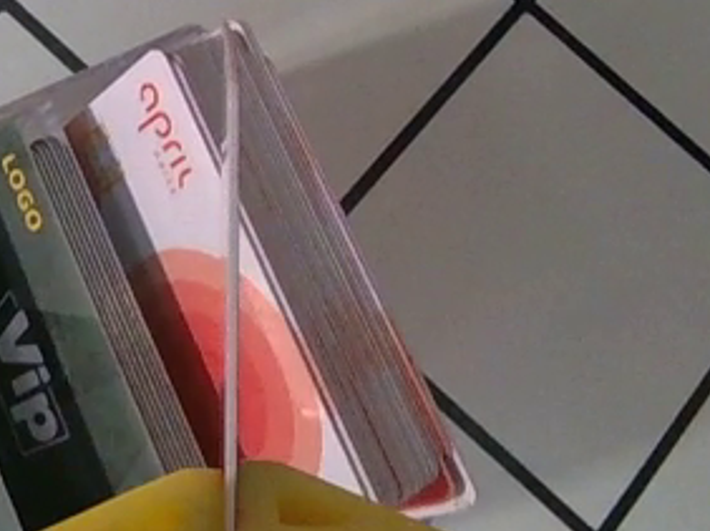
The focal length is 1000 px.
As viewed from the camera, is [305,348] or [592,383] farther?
[592,383]

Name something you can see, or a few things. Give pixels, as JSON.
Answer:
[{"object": "thin credit card", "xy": [212, 270]}]

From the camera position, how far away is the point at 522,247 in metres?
0.267

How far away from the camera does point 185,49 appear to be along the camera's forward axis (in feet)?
0.554

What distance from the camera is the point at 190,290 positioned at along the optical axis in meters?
0.178

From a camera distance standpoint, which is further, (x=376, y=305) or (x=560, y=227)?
(x=560, y=227)

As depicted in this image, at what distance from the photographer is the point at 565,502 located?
0.260m

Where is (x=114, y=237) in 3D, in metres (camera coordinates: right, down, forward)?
(-0.045, -0.005, 0.182)

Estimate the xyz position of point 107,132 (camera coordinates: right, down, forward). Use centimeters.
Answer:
(-4.6, -2.5, 18.0)

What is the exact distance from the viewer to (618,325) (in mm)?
271

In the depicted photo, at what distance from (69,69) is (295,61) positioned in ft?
0.193

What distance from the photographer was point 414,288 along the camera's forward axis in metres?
0.257

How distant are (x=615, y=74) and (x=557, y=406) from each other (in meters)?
0.092

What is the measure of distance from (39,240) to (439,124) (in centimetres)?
12.3

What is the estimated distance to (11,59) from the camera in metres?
0.237

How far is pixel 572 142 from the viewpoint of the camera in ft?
0.906

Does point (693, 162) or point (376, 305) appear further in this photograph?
point (693, 162)

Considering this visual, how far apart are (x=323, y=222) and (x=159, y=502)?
9.2 centimetres
